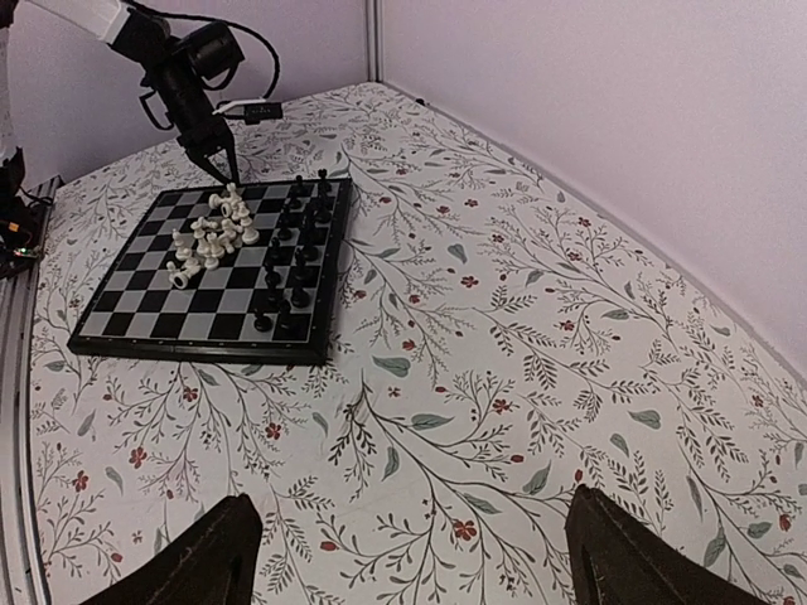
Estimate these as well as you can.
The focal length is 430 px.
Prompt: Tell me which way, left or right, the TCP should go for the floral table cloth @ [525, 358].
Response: The answer is right.

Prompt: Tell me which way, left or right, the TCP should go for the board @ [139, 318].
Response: The answer is left.

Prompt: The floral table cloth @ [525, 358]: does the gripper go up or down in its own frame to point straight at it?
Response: Move the gripper down.

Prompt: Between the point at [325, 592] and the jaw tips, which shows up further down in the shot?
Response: The point at [325, 592] is further down in the shot.

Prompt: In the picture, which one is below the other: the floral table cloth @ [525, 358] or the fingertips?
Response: In the picture, the fingertips are below the floral table cloth @ [525, 358].

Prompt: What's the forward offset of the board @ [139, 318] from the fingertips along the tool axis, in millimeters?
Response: About 269 mm.

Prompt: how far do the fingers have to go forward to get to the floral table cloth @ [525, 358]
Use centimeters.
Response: Roughly 24.5 cm.

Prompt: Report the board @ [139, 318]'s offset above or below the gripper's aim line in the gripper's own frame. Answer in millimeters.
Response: Move the gripper 89 mm down.

